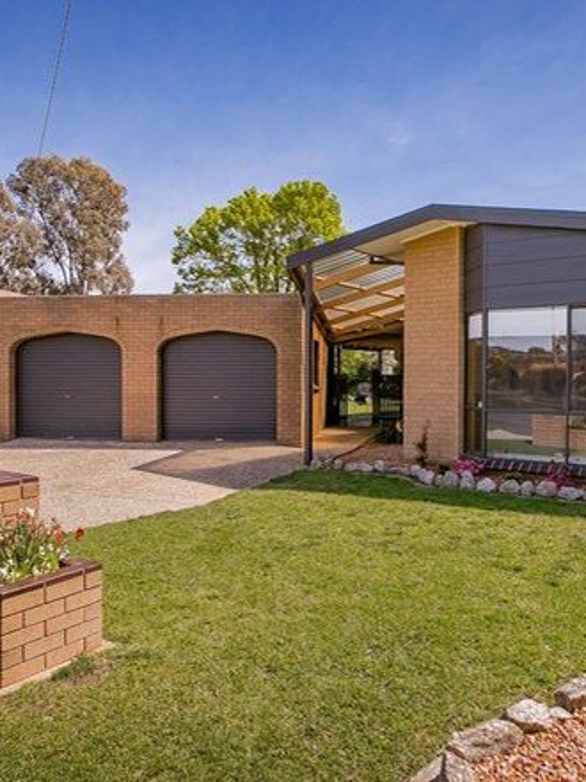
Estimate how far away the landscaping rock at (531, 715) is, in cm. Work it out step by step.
Opposite edges: (502, 716), (553, 716)
Physical size ≈ 23.5 cm
Apparent size = 553 - 502 = 51 px
Focal length ≈ 600 px
Distance from the camera = focal length · physical size / apparent size = 600 · 23.5 / 51 = 276.5 cm
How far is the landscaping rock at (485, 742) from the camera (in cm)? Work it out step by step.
Opposite edges: (452, 752), (519, 727)
Physical size ≈ 31.1 cm
Apparent size = √((519 - 452)² + (752 - 727)²) = 72 px
Distance from the camera = focal length · physical size / apparent size = 600 · 31.1 / 72 = 259.2 cm
